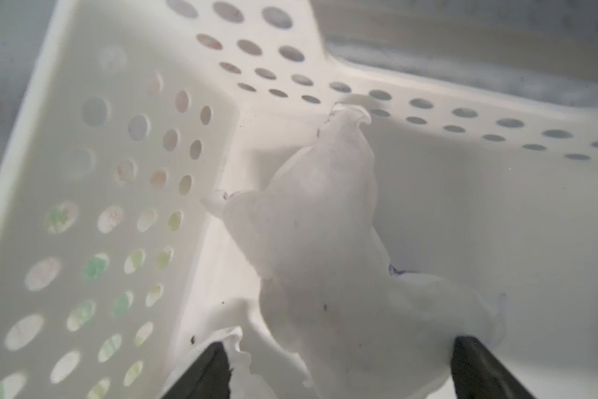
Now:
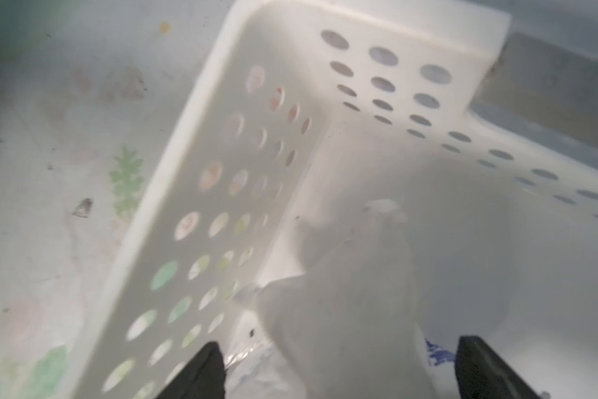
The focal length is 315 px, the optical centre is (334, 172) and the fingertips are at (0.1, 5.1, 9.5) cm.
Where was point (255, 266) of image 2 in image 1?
[183, 268]
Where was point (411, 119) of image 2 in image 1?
[295, 82]
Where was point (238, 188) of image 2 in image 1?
[127, 179]
